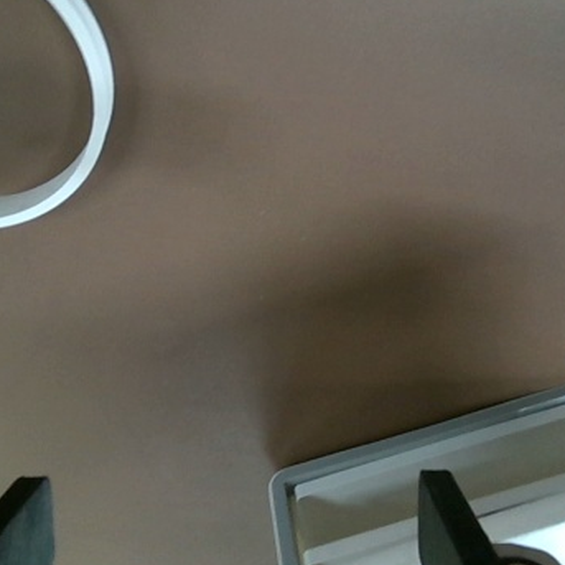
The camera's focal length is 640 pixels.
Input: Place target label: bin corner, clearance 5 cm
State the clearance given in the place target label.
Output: 5 cm
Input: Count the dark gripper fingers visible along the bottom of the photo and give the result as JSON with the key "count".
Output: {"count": 2}
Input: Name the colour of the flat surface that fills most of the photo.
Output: Brown
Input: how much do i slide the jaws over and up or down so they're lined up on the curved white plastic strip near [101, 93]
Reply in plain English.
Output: 8.1 centimeters to the left and 12.7 centimeters up to line up with the curved white plastic strip near [101, 93].
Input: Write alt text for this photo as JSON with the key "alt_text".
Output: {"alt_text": "A brown surface seen from above, with part of a white ring at the top left, the corner of a grey-rimmed container at the bottom right, and dark gripper fingers at the bottom edge."}
